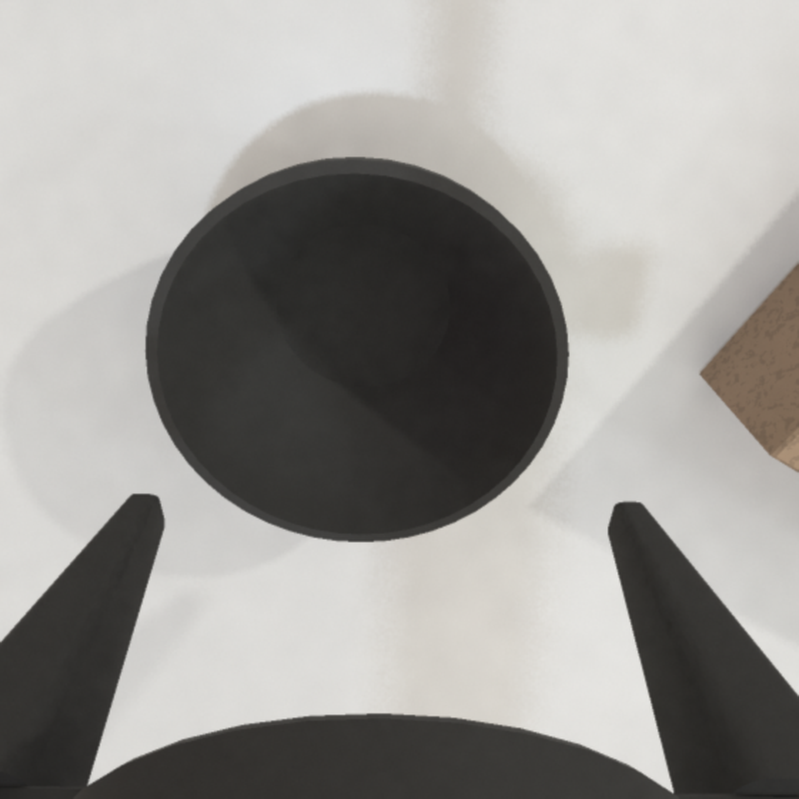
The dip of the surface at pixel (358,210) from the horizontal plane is 50°.
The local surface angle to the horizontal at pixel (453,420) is 57°.
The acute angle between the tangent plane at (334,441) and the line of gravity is 33°.
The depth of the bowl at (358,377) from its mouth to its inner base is 4.2cm.
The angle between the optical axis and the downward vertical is 28°.
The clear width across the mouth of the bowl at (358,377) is 9.0cm.
